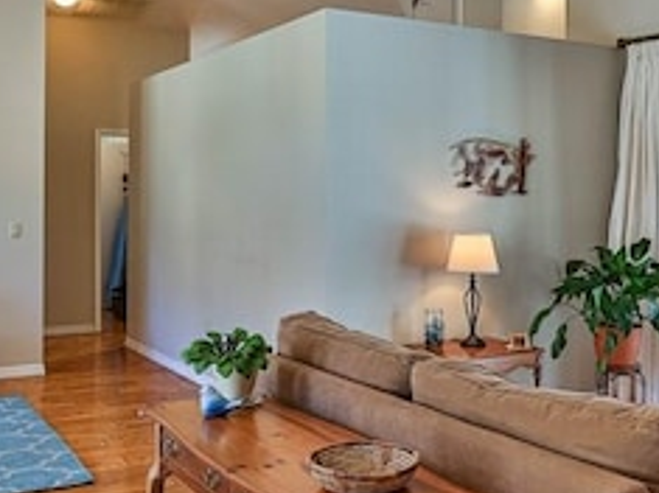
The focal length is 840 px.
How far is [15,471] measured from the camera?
4354 millimetres

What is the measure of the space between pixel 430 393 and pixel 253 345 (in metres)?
0.70

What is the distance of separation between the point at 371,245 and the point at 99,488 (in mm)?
1930

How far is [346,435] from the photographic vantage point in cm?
235

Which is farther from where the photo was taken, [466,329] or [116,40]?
[116,40]

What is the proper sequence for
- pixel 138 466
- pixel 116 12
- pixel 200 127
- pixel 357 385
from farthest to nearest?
1. pixel 116 12
2. pixel 200 127
3. pixel 138 466
4. pixel 357 385

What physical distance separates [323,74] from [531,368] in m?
2.09

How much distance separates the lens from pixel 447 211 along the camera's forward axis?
16.9 feet

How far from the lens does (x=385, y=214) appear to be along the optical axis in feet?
16.2

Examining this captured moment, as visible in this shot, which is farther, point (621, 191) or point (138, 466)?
point (621, 191)

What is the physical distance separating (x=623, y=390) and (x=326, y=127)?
2.65 m

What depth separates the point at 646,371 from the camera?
558 cm

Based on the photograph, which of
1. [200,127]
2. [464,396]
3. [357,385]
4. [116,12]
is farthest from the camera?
[116,12]

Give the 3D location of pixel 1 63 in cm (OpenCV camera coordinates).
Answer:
(-248, -140, 648)

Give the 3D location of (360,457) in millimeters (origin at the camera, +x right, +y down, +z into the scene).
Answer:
(78, 503, 2032)

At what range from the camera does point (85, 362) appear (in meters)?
7.28

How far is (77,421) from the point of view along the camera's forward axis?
5.38 metres

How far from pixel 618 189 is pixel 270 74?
8.08ft

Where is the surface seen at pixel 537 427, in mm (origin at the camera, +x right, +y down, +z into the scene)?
(471, 406, 1894)

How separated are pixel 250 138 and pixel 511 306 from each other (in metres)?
2.05

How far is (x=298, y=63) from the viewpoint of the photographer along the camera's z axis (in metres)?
5.04

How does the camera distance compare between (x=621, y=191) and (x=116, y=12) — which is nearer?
(x=621, y=191)

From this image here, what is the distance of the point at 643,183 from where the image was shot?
5479mm
